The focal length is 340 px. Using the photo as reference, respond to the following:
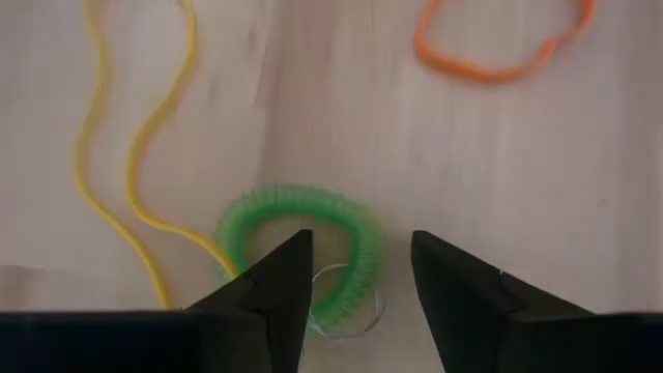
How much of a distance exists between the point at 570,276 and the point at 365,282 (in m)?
0.066

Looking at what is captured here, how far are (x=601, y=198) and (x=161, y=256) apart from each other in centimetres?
14.8

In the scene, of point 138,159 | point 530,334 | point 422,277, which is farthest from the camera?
point 138,159

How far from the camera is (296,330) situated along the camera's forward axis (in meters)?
0.082

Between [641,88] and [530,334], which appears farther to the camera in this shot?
[641,88]

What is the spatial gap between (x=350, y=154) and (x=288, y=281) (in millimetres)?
54

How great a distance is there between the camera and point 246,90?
4.65 inches

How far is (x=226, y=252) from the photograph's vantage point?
110 mm

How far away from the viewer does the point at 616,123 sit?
114 millimetres

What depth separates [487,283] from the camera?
0.068 m

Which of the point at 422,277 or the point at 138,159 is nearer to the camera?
the point at 422,277

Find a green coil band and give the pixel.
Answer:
[365,245]

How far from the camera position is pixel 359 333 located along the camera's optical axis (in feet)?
0.349

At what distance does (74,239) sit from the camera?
11.2 centimetres

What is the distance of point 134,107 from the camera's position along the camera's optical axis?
11.8cm

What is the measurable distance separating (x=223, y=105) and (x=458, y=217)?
8.9 centimetres

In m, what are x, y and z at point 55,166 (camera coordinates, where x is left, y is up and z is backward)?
(0.097, 0.008, -0.116)

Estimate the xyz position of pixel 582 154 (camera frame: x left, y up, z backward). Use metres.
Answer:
(-0.084, 0.012, -0.113)
